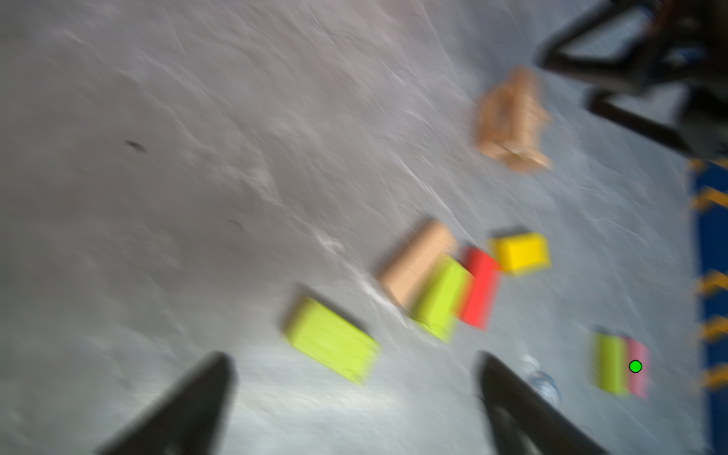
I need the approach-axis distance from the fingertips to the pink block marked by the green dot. 14.7 centimetres
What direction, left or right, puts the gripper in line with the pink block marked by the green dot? right
